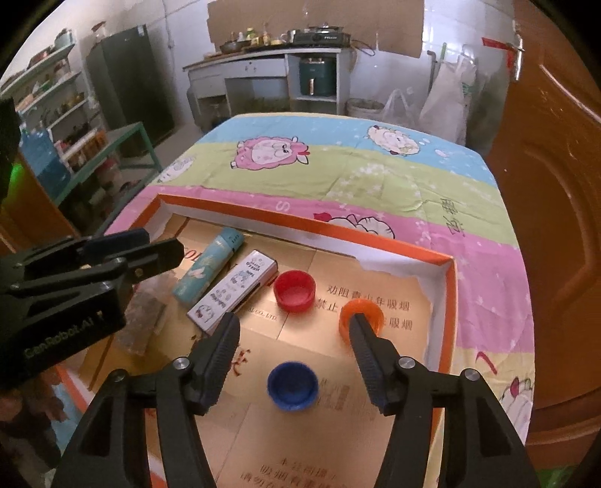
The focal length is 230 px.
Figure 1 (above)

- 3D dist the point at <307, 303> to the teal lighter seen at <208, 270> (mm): 85
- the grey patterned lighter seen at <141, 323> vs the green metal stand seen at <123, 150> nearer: grey patterned lighter
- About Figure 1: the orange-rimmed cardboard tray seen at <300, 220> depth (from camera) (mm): 182
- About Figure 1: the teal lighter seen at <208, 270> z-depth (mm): 179
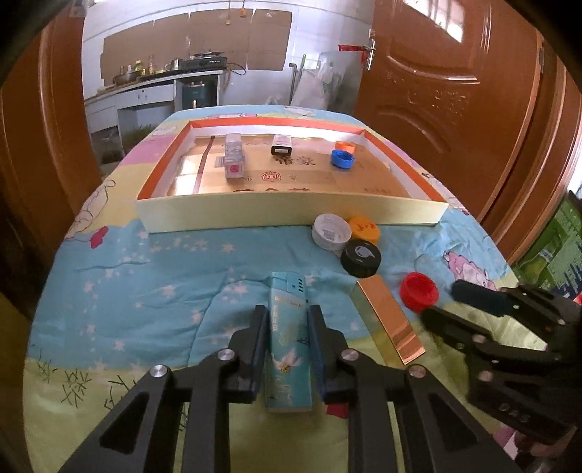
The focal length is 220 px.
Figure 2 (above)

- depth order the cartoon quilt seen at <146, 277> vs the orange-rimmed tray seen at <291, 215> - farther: orange-rimmed tray
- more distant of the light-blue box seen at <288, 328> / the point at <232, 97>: point at <232, 97>
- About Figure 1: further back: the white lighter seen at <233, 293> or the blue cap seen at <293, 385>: white lighter
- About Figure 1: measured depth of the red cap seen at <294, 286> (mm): 172
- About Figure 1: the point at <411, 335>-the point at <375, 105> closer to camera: point at <411, 335>
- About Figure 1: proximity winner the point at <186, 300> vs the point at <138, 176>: point at <186, 300>
